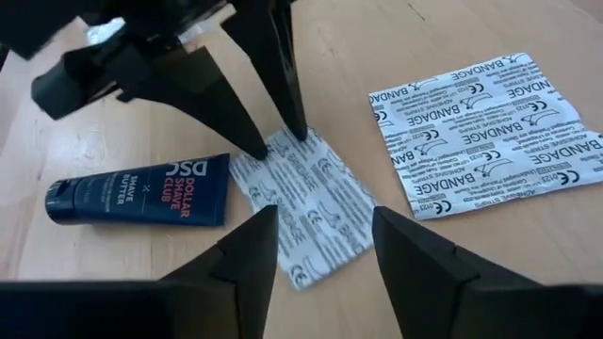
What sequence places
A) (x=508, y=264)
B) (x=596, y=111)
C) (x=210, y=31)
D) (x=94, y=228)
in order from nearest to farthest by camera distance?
(x=508, y=264)
(x=596, y=111)
(x=94, y=228)
(x=210, y=31)

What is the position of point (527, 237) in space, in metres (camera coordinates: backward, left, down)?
(-0.128, -0.096, 0.030)

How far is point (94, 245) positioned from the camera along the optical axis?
18.7 cm

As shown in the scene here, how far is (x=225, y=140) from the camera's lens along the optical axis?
199 millimetres

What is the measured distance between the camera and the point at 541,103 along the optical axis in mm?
155

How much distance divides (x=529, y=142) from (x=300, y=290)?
13.1 centimetres

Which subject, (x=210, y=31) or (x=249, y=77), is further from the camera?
(x=210, y=31)

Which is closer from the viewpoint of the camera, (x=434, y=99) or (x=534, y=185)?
(x=534, y=185)

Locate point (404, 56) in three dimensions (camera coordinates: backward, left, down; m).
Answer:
(-0.194, -0.067, -0.071)

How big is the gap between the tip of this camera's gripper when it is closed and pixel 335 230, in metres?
0.04

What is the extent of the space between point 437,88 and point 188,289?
17.6cm

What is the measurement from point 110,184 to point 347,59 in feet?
0.54

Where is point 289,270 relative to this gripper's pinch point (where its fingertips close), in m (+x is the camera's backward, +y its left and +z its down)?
(-0.039, 0.016, 0.031)

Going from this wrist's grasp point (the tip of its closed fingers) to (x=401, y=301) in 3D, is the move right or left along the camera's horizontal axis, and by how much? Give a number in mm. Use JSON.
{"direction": "right", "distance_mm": 17}

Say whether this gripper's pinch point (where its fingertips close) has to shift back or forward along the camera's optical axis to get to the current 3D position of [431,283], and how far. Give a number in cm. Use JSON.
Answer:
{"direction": "back", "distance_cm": 4.0}

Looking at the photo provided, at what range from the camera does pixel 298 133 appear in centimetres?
16.8

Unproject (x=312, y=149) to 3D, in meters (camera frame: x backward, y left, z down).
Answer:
(-0.178, -0.007, -0.011)

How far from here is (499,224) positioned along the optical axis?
0.13m

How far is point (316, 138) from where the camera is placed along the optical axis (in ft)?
0.59

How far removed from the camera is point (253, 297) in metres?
0.07

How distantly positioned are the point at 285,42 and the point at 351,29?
0.271ft

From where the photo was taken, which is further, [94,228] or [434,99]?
[94,228]

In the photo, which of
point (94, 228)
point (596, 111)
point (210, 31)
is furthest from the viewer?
point (210, 31)

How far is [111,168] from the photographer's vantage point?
0.22m

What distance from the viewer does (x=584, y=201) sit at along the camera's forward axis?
0.13 m

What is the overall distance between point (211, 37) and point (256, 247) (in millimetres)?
237
